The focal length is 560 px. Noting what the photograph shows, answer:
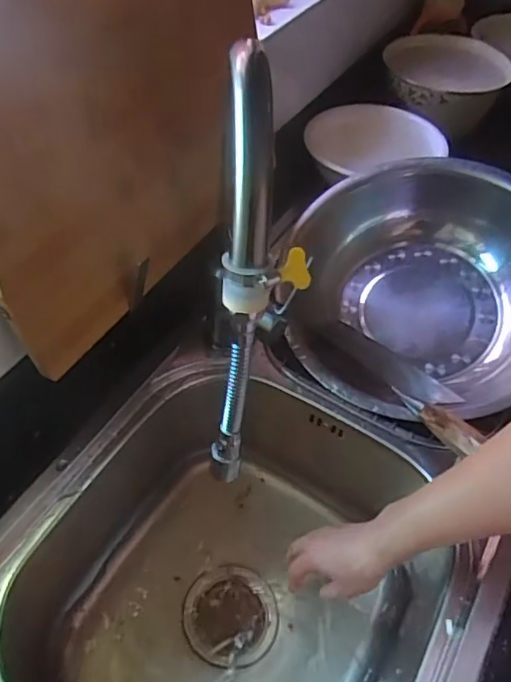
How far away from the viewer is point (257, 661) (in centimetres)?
60.2

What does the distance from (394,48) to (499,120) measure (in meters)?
0.30

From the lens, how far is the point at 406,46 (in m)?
1.21

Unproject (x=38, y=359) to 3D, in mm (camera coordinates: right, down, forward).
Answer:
(-188, 17, 465)

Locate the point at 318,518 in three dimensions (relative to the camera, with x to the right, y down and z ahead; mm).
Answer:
(76, 224, 699)

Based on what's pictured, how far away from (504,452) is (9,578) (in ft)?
1.43

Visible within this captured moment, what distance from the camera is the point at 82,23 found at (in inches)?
16.56

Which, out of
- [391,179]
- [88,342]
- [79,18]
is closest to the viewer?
[79,18]

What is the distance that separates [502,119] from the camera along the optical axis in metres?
1.07

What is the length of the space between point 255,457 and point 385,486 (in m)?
0.16

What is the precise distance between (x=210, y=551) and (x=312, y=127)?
2.843 ft

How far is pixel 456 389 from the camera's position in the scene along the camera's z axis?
650 millimetres

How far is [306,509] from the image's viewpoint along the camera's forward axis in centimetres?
70.5

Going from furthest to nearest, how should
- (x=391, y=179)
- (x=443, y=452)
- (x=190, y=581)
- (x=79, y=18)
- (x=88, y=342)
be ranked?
(x=391, y=179), (x=190, y=581), (x=443, y=452), (x=88, y=342), (x=79, y=18)

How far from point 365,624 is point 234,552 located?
166 millimetres

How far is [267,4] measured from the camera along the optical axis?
704 millimetres

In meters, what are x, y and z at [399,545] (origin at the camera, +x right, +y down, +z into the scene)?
(0.123, 0.177, 0.487)

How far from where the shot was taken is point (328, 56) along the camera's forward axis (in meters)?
1.21

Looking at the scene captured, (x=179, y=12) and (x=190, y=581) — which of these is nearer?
(x=179, y=12)

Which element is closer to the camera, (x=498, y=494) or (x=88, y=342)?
(x=498, y=494)

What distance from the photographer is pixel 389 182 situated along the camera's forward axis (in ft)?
3.24

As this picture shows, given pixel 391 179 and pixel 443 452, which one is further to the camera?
pixel 391 179

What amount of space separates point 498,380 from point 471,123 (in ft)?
2.06
